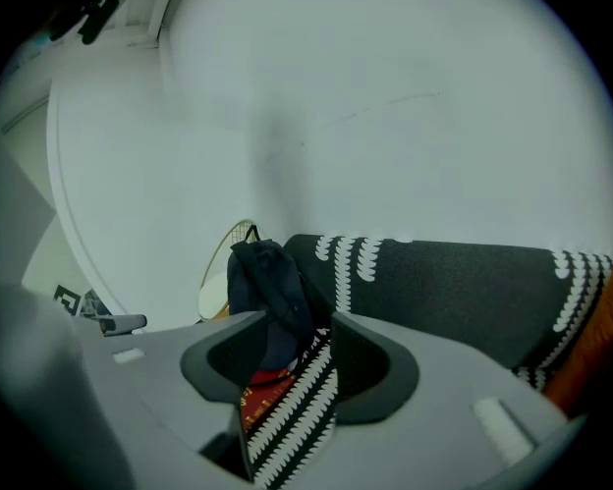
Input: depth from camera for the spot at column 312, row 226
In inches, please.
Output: 19.7 inches
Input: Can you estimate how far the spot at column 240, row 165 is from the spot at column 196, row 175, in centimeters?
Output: 50.5 centimeters
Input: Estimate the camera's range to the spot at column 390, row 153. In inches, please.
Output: 10.7 inches
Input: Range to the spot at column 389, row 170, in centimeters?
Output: 29.2 centimeters
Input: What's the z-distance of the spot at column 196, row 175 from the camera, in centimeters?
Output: 77.8 centimeters
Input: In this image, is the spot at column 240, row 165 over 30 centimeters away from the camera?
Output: yep
